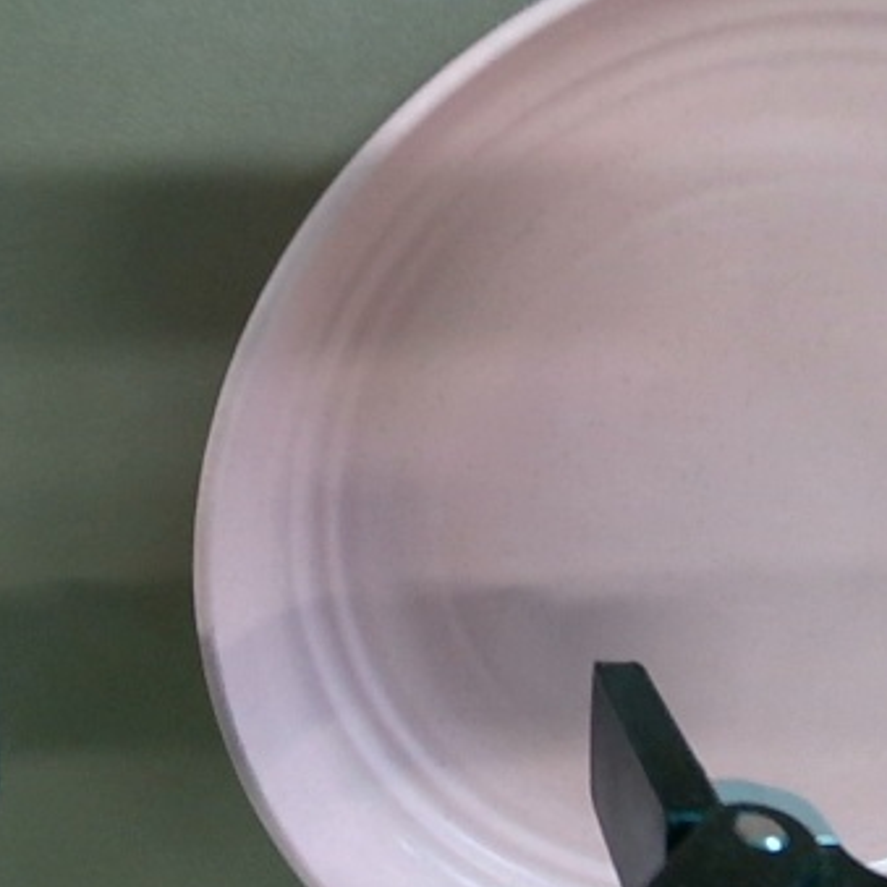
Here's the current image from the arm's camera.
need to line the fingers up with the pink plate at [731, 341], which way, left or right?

Right.

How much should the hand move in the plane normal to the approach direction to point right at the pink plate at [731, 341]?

0.072 m to the right, then 0.055 m up.

